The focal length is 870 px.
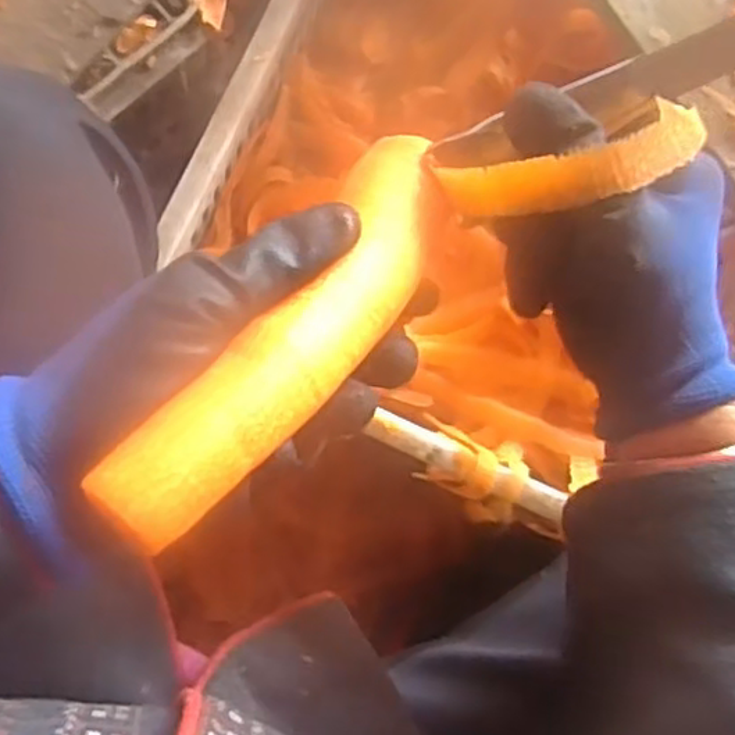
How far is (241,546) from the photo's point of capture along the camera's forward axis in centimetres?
74.0

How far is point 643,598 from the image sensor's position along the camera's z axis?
1.069ft

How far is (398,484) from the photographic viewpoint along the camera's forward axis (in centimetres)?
74.6

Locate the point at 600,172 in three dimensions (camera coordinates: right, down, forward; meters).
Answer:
(0.085, -0.072, 0.319)

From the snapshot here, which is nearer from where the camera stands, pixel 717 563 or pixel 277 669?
pixel 717 563

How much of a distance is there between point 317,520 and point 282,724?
403 mm

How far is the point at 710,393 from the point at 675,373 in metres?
0.014

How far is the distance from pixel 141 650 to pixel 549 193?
0.235 m

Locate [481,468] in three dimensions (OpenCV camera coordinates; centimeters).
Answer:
(6.4, 5.6, 51.0)

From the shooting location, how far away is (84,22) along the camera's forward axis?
492 millimetres

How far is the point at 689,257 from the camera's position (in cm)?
33.4

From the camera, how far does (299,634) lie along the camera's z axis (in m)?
0.368

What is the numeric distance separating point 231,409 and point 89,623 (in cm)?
13.8

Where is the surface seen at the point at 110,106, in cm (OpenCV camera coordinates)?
(-15.8, -16.0, 51.3)

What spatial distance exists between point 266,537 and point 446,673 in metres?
0.329

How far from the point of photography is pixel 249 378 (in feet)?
0.883

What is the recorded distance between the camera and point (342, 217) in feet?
0.995

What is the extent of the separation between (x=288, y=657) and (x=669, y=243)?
21.8 cm

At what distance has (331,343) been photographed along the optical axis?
11.32 inches
